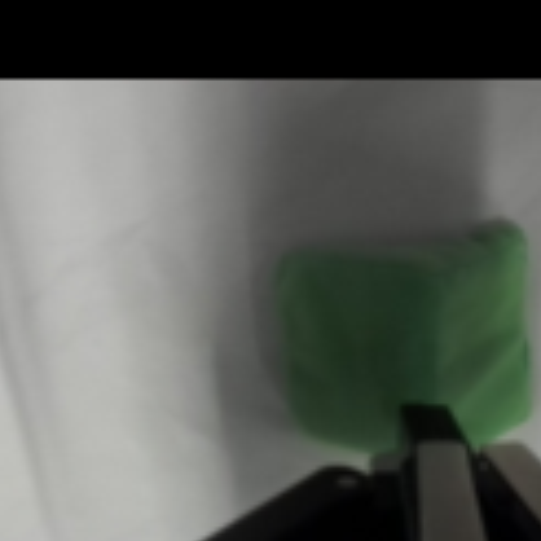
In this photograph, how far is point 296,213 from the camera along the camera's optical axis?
214 mm

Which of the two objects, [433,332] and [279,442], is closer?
[433,332]

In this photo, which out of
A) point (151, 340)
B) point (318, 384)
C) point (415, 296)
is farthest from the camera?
point (151, 340)

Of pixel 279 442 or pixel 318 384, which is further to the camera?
pixel 279 442

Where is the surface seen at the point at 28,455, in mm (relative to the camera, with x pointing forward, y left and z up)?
(232, 105, -81)

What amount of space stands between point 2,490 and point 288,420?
13.0cm

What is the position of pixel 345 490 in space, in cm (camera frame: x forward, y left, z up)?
(10.0, -1.5, -4.4)

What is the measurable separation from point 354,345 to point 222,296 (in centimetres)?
6.0

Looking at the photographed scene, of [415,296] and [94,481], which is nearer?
[415,296]

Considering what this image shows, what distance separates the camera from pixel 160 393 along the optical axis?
226mm

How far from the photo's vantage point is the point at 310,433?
0.207 meters

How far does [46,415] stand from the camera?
22.9 centimetres

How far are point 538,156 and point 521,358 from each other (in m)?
0.079

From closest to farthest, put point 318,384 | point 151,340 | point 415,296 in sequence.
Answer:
1. point 415,296
2. point 318,384
3. point 151,340

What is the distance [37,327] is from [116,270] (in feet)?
0.134

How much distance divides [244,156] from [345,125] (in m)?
0.040

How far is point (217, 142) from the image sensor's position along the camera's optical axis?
213mm

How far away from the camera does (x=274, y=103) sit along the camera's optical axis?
0.688 ft

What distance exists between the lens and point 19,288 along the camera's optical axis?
223mm

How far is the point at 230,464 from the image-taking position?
0.228 m

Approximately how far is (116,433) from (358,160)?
0.151 meters

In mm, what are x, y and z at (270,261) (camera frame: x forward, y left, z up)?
(217, 0, 3)

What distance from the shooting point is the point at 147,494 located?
0.232 meters
